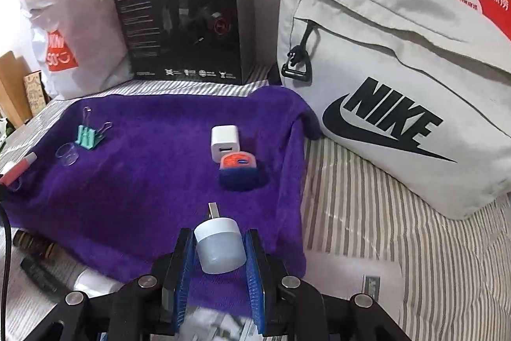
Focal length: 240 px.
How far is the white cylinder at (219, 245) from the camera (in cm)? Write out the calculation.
Actual size ~ 2.6 cm
Edges: (214, 218), (225, 272)
Size in pixels = sqrt((225 - 214)**2 + (272 - 218)**2) = 55 px
Distance = focal length * actual size / size in pixels = 240 * 2.6 / 55 = 11.3 cm
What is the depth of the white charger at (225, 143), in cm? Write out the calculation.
Actual size ~ 2.8 cm
Edges: (210, 145), (239, 143)
Size in pixels = sqrt((239 - 210)**2 + (145 - 143)**2) = 29 px
Distance = focal length * actual size / size in pixels = 240 * 2.8 / 29 = 23.2 cm
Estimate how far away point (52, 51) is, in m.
0.308
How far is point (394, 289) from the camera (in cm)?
13.2
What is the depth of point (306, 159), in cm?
24.4
